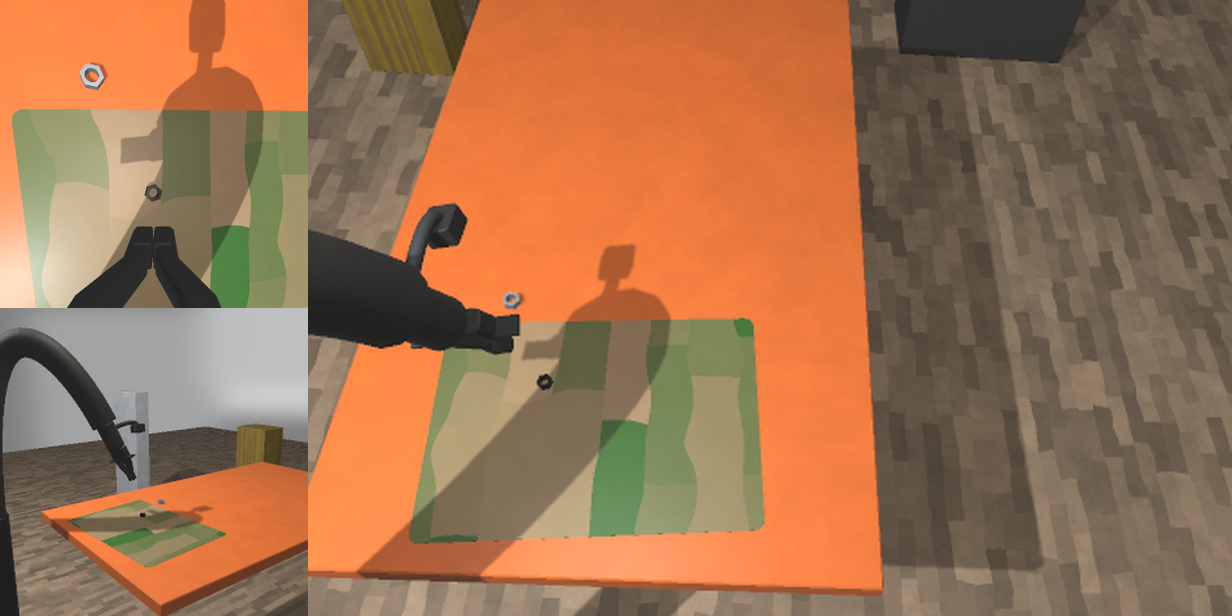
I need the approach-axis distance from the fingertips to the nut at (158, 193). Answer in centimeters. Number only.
10.9
